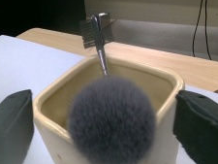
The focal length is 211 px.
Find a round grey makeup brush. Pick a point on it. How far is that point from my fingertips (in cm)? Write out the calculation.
Where the fingertips would meet: pixel (101, 101), depth ≈ 11.2 cm
Round grey makeup brush: pixel (112, 121), depth ≈ 6.7 cm
Forward = object depth - fingertip depth = 6.7 - 11.2 = -4.5 cm
Right of the fingertips ≈ 0.0 cm
Down from the fingertips ≈ 0.4 cm
Straight-line distance = √(forward² + right² + down²) = √((-4.5)² + 0.0² + 0.4²) = 4.5 cm
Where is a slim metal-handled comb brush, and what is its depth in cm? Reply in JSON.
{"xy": [99, 36], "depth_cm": 16.8}
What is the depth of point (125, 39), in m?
1.665
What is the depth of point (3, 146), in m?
0.066
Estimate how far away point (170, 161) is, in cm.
15.1
